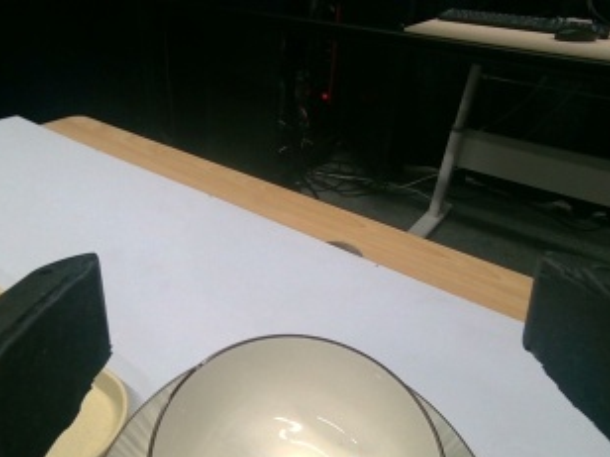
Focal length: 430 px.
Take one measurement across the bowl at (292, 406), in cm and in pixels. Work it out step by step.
Actual size ≈ 10.6 cm
Edges: (167, 404), (420, 404)
Size in the image = 420 - 167 = 253 px
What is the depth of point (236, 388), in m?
0.200
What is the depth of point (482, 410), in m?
0.262
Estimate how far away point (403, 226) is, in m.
1.696
